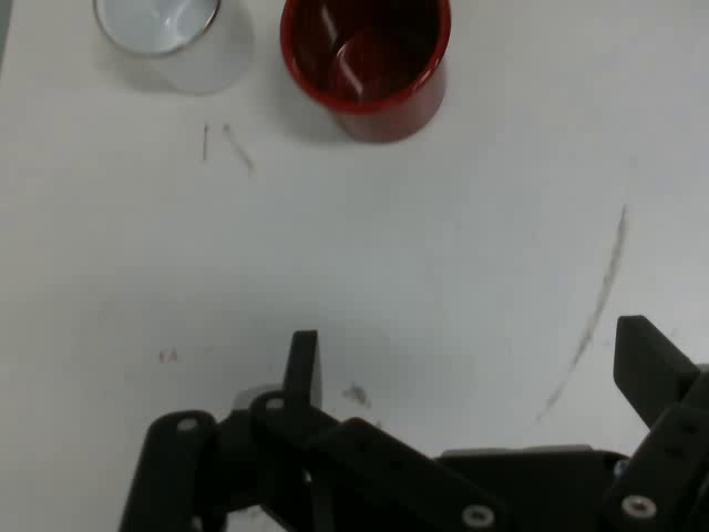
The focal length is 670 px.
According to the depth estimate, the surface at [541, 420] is 0.420 m from the camera.
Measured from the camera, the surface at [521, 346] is 0.427 m away.
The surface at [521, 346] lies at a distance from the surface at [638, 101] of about 0.175 m.
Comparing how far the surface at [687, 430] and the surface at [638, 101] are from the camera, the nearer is the surface at [687, 430].
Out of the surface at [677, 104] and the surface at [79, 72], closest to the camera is the surface at [677, 104].
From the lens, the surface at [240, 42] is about 0.455 m away.
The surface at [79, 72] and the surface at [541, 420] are 0.406 m apart.
